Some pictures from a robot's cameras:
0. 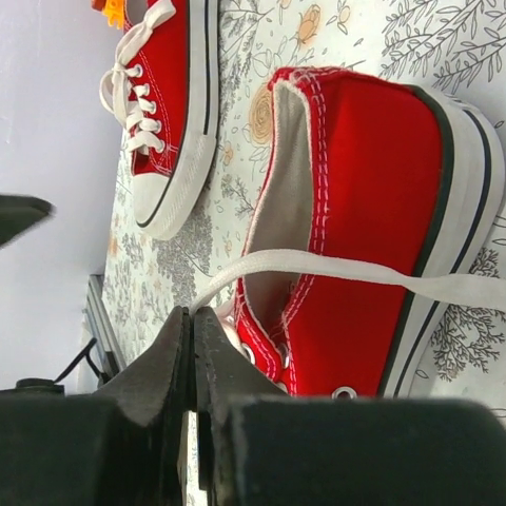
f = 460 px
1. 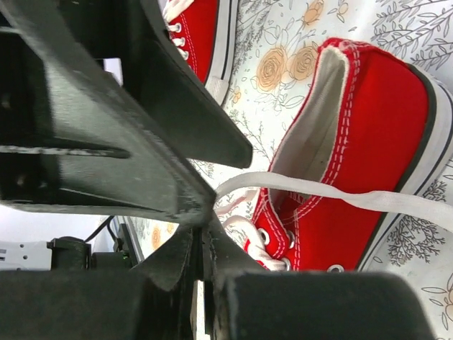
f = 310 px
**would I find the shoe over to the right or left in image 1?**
right

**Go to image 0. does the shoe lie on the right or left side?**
left

